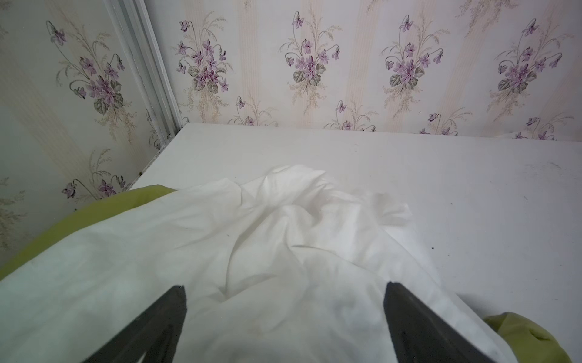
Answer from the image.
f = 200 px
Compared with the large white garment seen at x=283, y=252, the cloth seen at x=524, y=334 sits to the right in the photo.
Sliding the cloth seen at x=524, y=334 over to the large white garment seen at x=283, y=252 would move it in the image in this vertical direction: up.
